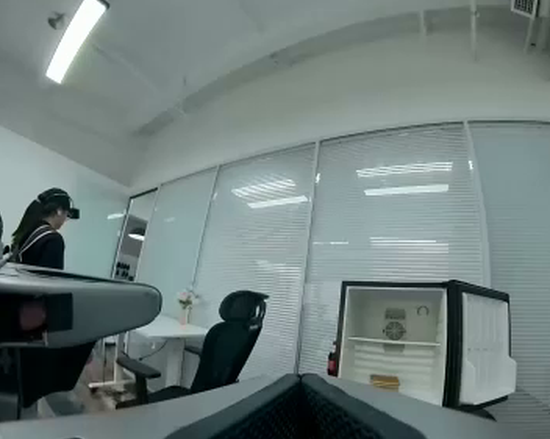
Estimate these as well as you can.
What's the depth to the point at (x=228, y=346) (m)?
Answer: 0.948
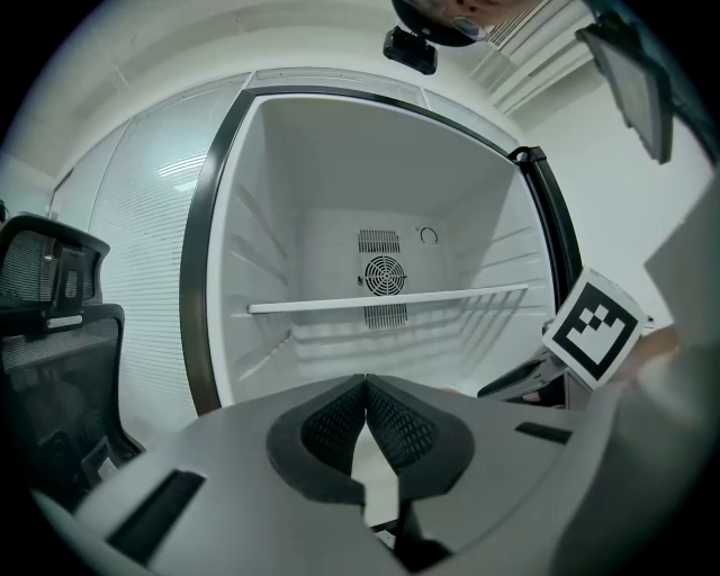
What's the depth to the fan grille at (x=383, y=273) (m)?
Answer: 0.320
